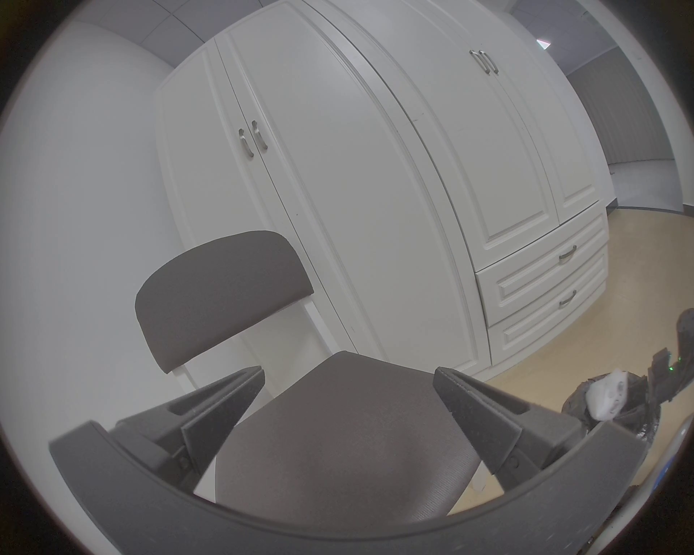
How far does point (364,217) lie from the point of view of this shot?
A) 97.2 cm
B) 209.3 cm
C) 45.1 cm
C
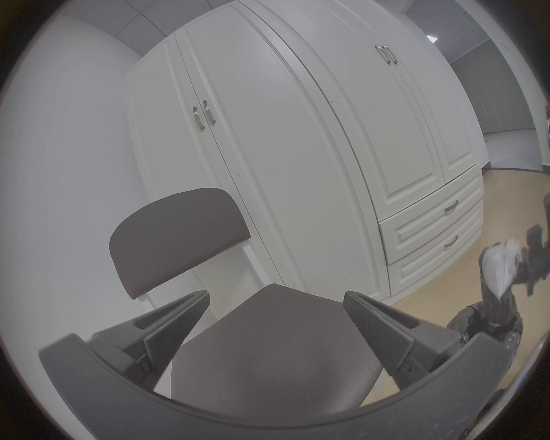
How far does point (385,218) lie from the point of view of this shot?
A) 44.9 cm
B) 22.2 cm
A
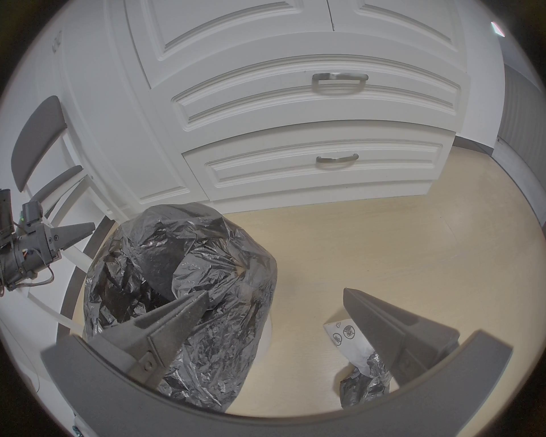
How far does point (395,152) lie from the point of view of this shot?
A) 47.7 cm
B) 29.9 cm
B
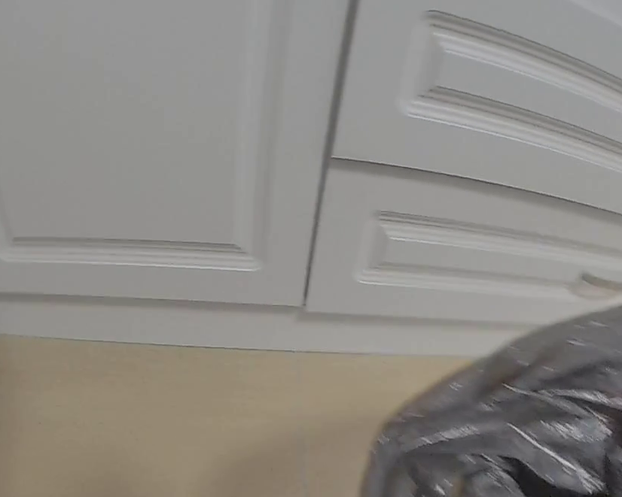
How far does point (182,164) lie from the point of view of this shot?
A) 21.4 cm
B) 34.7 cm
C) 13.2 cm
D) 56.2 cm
B
